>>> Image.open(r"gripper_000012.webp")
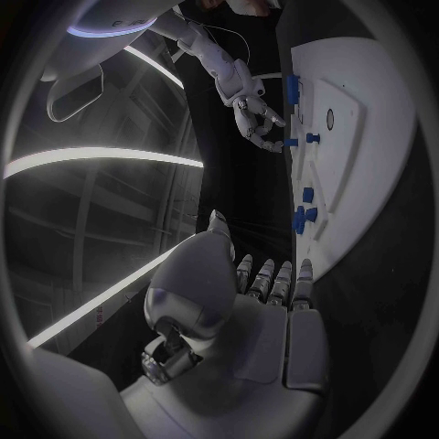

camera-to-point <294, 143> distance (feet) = 0.8
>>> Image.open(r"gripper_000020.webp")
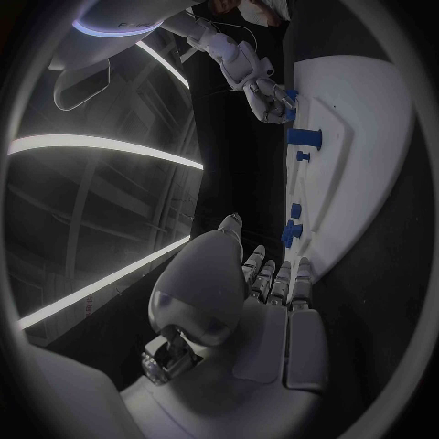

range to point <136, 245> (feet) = 6.9
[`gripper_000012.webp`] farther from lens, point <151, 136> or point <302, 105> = point <151, 136>
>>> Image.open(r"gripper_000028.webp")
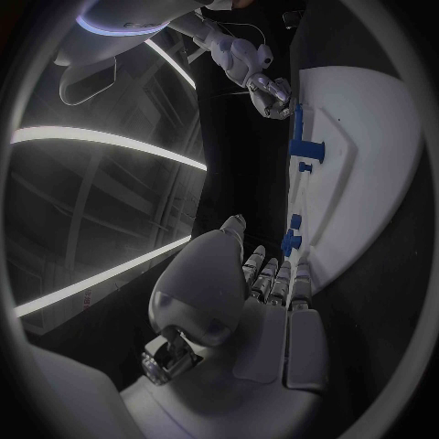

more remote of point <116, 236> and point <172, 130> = point <172, 130>
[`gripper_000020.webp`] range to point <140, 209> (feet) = 7.0
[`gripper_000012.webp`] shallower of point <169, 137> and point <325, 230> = point <325, 230>
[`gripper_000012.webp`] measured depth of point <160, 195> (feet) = 8.1
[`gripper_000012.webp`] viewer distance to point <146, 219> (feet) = 7.2
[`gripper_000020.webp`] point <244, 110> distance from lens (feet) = 3.7
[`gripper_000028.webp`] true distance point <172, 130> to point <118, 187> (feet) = 5.0
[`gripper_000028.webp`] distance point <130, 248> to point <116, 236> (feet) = 1.2
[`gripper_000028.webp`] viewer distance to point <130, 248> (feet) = 6.7
